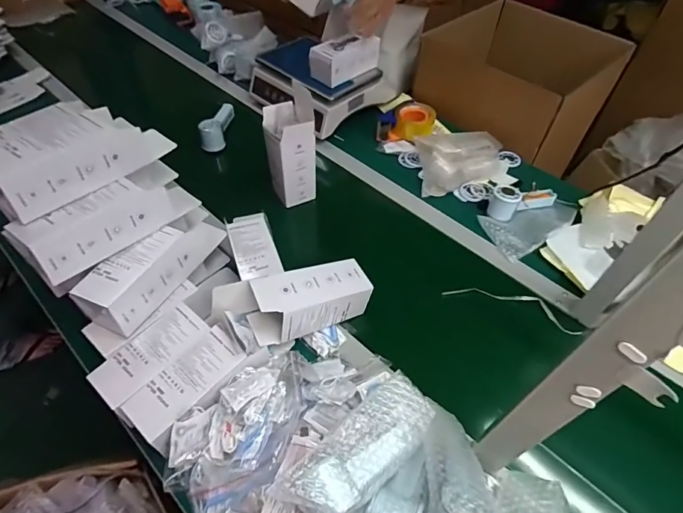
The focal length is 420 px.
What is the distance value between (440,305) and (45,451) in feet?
6.116

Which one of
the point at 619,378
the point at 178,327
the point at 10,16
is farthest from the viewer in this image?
the point at 10,16

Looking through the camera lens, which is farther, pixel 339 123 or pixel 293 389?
pixel 339 123

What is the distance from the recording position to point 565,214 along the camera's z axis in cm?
86.4

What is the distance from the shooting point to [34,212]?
542mm

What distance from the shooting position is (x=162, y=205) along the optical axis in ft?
2.142

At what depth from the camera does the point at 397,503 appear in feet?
1.566

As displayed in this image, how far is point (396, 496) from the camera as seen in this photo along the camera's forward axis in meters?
0.484

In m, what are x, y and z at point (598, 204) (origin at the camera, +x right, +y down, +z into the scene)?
(0.537, -0.109, 0.870)

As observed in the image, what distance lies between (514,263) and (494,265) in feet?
0.127

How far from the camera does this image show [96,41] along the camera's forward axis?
1.506m

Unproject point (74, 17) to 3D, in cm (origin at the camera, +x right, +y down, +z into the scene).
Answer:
(-91.6, -81.8, 142.4)

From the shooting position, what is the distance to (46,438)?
1.744 meters

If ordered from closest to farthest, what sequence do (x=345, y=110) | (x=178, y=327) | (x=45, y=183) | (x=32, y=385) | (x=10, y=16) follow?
(x=45, y=183)
(x=178, y=327)
(x=345, y=110)
(x=10, y=16)
(x=32, y=385)

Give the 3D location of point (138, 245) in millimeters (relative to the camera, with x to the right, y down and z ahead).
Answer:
(-310, -17, 635)

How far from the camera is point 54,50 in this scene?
1422 millimetres

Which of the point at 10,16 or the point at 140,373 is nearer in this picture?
the point at 140,373

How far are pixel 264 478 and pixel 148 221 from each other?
1.331 ft

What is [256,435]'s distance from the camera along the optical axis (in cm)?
55.9

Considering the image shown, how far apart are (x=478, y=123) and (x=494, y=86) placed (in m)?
0.110

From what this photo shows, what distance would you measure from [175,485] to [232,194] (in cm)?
69.9

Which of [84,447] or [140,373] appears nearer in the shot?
[140,373]

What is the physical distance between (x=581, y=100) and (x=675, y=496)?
42.35 inches
